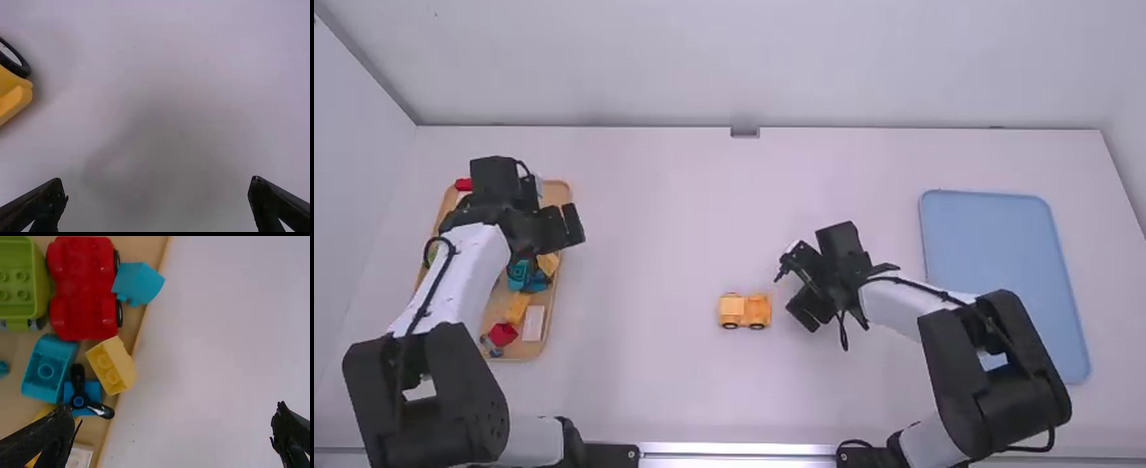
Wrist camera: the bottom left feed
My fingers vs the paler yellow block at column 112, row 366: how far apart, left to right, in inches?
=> 2.1 in to the left.
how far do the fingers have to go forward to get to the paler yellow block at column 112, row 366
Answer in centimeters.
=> 8.9 cm.
